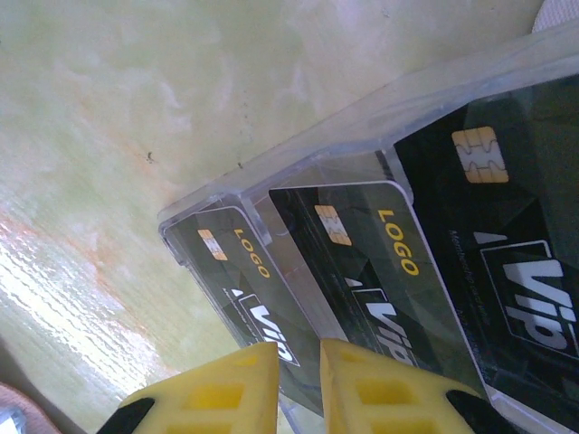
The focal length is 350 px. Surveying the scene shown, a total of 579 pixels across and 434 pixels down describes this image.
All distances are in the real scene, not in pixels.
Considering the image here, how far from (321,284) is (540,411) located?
0.07 m

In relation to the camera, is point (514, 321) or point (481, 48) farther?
point (481, 48)

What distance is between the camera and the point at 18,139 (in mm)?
111

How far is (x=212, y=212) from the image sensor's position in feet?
0.30

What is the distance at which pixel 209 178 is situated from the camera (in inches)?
4.94

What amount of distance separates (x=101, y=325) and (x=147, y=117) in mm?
77

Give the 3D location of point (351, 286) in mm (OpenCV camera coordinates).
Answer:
(16, 18, 93)

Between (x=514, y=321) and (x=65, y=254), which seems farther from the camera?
(x=65, y=254)

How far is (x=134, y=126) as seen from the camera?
0.384 feet

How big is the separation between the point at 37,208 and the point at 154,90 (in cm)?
5.5

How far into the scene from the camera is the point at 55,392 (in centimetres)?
13.0

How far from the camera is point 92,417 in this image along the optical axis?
0.444ft

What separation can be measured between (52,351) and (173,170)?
8.0cm

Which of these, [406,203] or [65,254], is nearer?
[406,203]

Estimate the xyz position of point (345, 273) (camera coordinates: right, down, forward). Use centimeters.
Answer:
(1.4, 1.5, 9.1)

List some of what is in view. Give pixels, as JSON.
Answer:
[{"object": "clear plastic box", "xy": [226, 193]}]

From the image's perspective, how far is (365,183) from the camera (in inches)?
2.59

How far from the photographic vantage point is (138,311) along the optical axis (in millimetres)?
130
